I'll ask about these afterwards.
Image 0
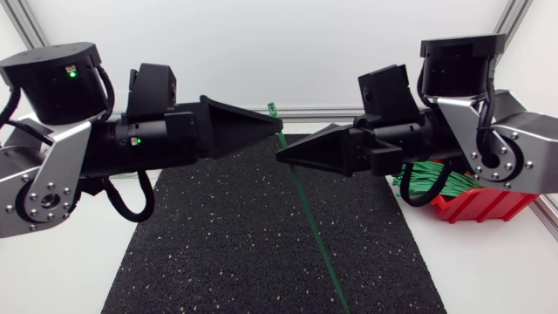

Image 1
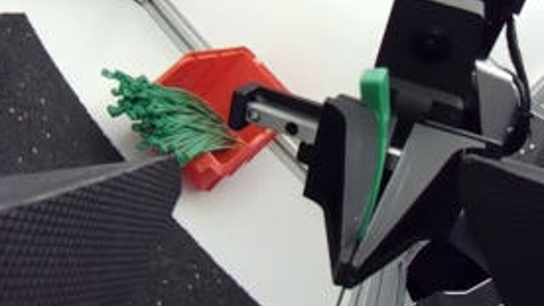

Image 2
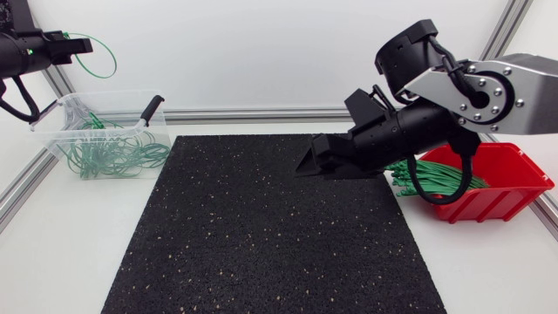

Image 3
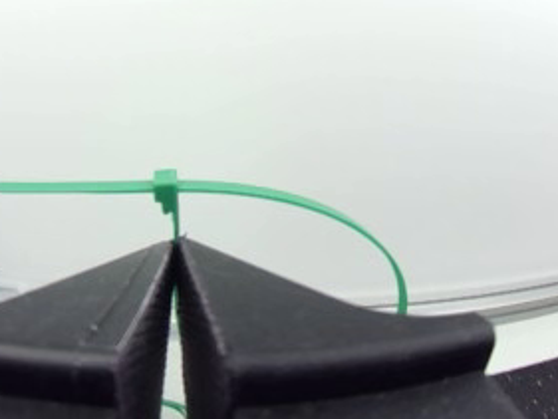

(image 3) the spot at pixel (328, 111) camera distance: 0.402 meters
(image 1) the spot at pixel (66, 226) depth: 0.072 meters
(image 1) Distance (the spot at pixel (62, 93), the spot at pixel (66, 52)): 0.103 meters
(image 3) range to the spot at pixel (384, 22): 0.360 meters
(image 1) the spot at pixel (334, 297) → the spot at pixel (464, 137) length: 0.515 meters
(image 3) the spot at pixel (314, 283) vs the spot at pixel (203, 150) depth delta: 0.113 meters
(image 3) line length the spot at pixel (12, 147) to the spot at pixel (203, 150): 0.193 meters
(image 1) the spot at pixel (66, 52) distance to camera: 0.565 meters
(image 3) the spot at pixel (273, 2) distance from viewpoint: 0.340 meters
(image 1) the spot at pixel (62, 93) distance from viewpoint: 0.494 meters
